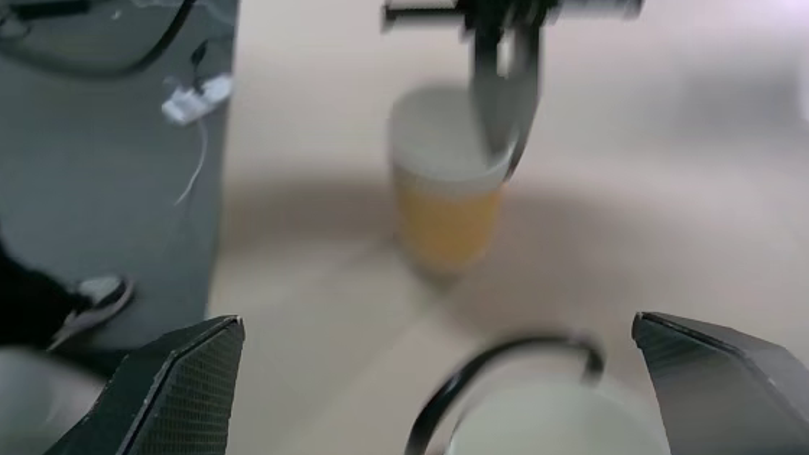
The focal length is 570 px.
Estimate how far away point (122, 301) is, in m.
1.210
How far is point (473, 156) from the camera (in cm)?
29.6
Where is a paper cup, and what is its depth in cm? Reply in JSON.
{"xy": [448, 179], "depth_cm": 27.8}
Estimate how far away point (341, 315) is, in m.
0.323
